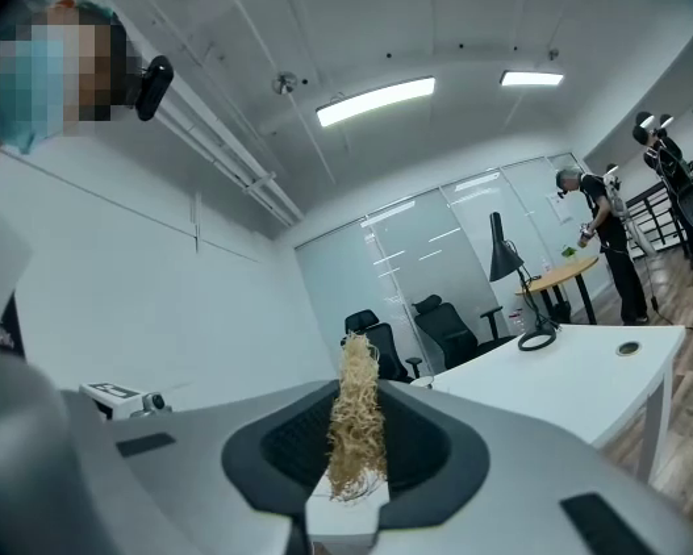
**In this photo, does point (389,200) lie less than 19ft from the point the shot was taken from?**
yep

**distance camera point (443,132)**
around 8.5ft

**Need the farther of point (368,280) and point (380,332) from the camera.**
point (368,280)

